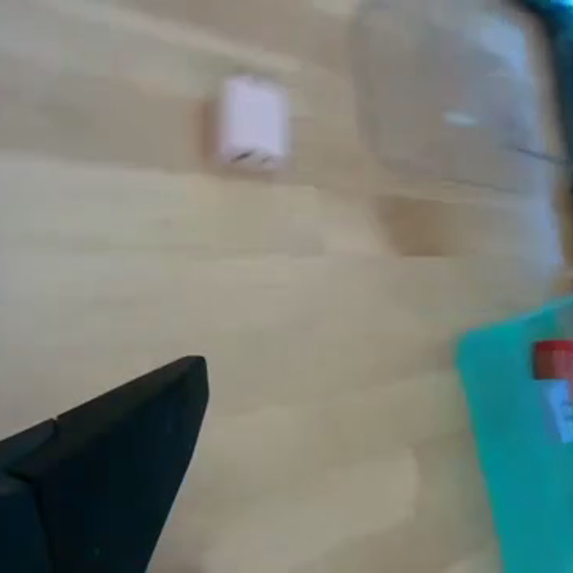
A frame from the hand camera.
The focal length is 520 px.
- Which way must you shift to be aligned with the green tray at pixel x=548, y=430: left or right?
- Right.
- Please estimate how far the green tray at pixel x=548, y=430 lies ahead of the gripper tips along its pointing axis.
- Roughly 24.2 centimetres.
